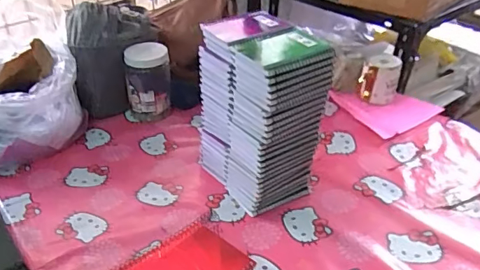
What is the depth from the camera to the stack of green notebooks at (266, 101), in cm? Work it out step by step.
Opposite edges: (258, 11), (258, 214)
Physical size across the line of sight ~ 35.9 cm
Apparent size = 214 - 11 = 203 px
Focal length ~ 470 px
Distance from the camera = focal length * physical size / apparent size = 470 * 35.9 / 203 = 83.1 cm
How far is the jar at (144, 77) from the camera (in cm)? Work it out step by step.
Opposite edges: (144, 42), (152, 121)
Physical size across the line of sight ~ 18.4 cm
Apparent size = sqrt((152 - 144)**2 + (121 - 42)**2) = 79 px
Distance from the camera = focal length * physical size / apparent size = 470 * 18.4 / 79 = 109.5 cm
